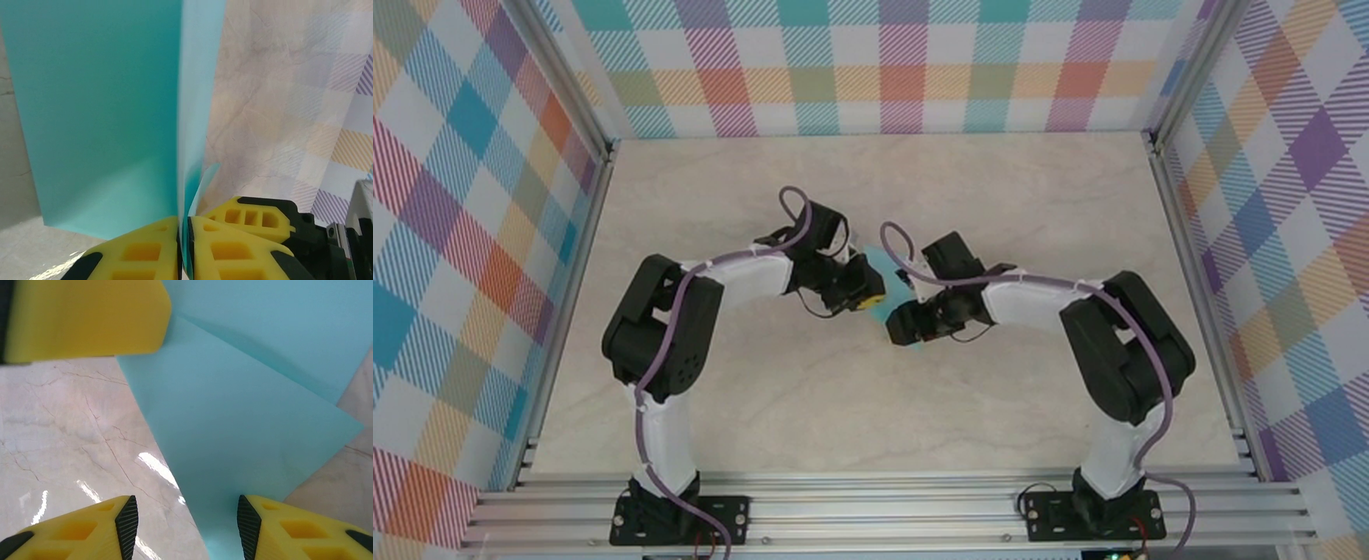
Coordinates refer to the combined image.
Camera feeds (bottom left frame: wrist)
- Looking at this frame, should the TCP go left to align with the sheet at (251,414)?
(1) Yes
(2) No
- 2
